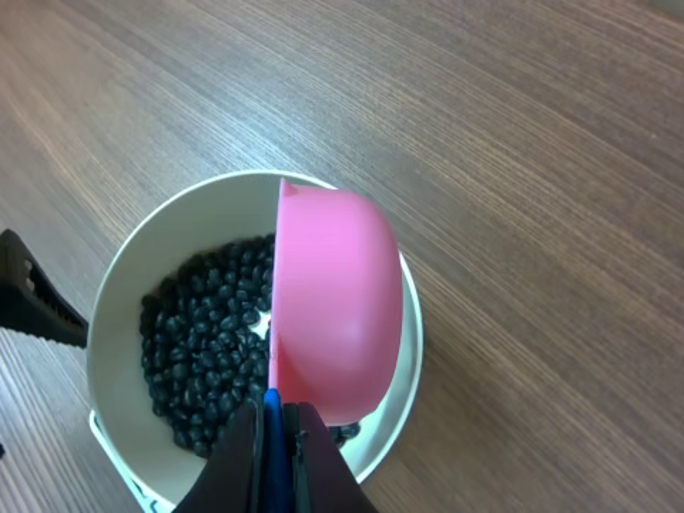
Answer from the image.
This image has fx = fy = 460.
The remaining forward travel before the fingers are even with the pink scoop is 3.6 centimeters.
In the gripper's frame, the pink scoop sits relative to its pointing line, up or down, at 1.2 centimeters up.
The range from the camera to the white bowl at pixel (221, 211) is 26.1 centimeters.
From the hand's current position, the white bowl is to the left.
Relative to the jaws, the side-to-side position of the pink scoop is 1.6 centimeters right.
